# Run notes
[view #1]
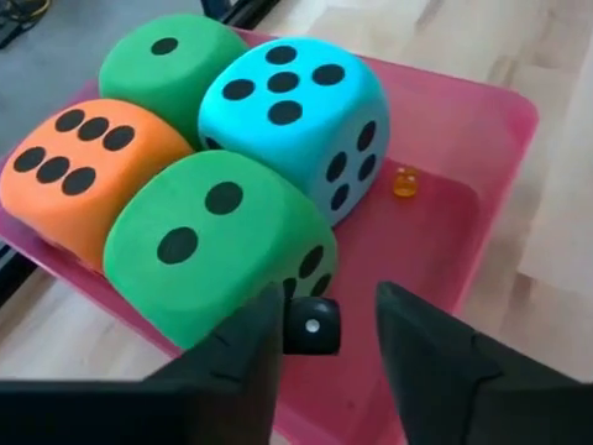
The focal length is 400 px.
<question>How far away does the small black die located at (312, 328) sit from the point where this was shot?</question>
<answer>roughly 0.096 metres</answer>
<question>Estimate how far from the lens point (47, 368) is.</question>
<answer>roughly 0.228 metres</answer>
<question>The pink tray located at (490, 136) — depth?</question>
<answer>roughly 0.213 metres</answer>
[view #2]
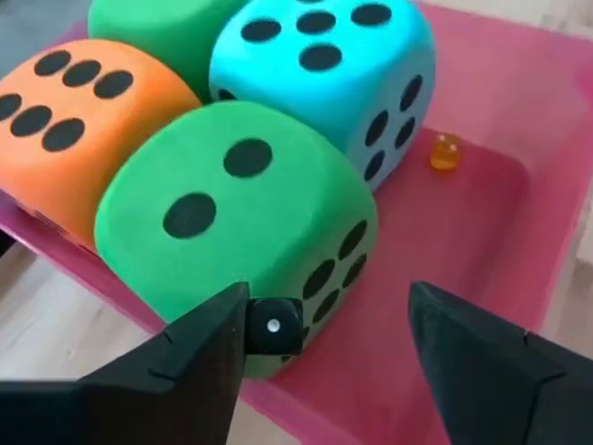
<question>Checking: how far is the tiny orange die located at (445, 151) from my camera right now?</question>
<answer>roughly 0.212 metres</answer>
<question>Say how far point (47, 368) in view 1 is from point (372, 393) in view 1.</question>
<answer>roughly 0.184 metres</answer>
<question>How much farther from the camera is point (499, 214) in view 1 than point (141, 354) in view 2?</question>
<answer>0.167 metres</answer>
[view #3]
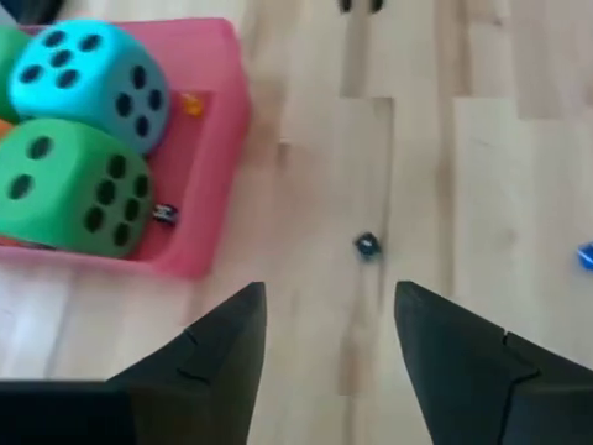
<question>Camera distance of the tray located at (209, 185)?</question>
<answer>roughly 0.259 metres</answer>
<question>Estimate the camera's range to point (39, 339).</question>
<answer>roughly 0.288 metres</answer>
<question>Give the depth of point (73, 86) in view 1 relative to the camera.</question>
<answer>roughly 1.955 metres</answer>
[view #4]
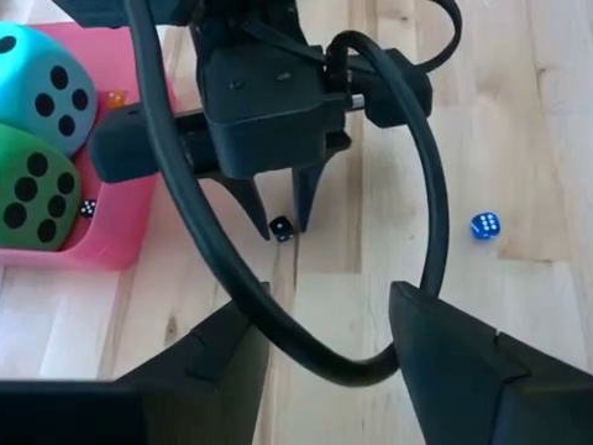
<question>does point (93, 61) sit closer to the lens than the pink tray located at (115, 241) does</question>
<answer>no</answer>
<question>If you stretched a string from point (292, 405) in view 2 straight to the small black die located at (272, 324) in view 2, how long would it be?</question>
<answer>roughly 0.090 metres</answer>
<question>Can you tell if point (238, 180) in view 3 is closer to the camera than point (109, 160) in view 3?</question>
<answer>no</answer>
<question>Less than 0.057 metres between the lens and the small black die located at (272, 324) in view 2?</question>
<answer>no</answer>
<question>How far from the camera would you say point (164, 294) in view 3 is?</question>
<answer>roughly 0.284 metres</answer>
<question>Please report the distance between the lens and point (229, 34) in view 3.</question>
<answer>roughly 0.282 metres</answer>
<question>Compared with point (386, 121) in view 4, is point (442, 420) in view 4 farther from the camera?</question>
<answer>no</answer>
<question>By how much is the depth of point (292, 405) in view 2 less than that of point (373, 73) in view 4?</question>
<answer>0.039 metres</answer>
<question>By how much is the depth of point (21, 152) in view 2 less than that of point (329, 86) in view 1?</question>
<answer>0.048 metres</answer>
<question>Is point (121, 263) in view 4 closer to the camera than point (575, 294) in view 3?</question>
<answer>no</answer>
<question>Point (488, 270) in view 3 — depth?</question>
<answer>roughly 0.250 metres</answer>
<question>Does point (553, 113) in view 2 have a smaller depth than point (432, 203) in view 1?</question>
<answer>yes</answer>
